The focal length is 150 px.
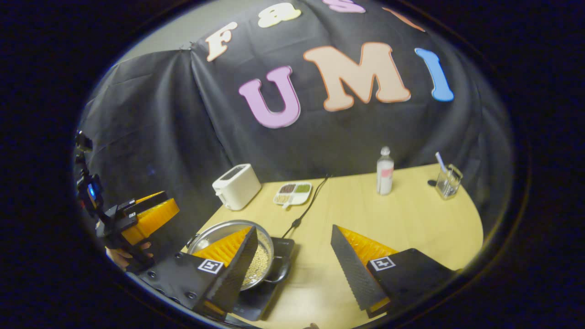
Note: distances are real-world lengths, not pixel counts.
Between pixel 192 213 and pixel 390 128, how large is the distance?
3.508 feet

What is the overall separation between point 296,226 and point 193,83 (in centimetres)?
108.5

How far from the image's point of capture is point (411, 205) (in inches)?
14.30

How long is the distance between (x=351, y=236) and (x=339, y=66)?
0.624 meters

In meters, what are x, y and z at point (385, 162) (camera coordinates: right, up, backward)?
(0.299, 0.023, -0.411)

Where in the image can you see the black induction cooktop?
[256,301]

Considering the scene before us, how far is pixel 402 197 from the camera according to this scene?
16.31 inches

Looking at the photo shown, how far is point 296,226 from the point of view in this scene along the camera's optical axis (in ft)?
1.487

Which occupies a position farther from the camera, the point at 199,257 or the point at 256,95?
the point at 256,95

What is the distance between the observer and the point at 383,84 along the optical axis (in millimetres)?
404

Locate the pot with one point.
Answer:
(265, 237)

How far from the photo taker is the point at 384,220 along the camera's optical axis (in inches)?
14.33

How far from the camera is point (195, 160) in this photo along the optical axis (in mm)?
676

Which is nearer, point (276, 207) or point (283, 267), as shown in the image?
point (283, 267)

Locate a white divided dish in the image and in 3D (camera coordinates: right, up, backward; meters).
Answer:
(292, 193), at (-0.003, -0.120, -0.615)

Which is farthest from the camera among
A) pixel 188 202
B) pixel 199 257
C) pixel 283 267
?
pixel 188 202

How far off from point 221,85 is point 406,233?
1.047 meters

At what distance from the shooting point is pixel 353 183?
0.593m

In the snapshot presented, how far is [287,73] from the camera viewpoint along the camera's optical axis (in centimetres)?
49.8

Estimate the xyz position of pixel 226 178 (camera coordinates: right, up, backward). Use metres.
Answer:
(-0.316, -0.052, -0.636)
